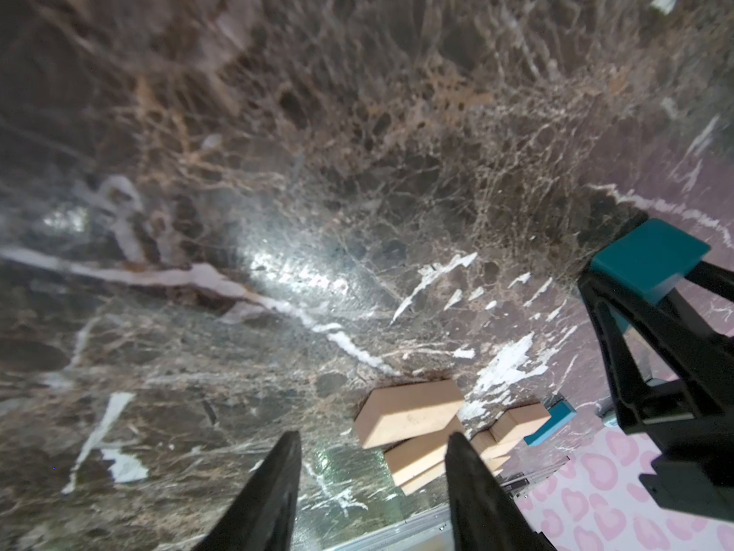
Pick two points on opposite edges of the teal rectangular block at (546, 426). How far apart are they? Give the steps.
True size ≈ 6.1 cm
Opposite edges: (527, 443), (570, 405)
Apparent size = sqrt((570 - 527)^2 + (443 - 405)^2) = 57 px
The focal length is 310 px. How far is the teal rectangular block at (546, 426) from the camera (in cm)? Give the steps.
Depth = focal length * true size / apparent size = 310 * 6.1 / 57 = 33.2 cm
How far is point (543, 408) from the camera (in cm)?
30.3
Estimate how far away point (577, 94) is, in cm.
9.9
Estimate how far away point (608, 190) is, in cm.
13.8
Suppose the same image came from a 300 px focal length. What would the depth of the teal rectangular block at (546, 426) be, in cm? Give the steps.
Depth = focal length * true size / apparent size = 300 * 6.1 / 57 = 32.1 cm
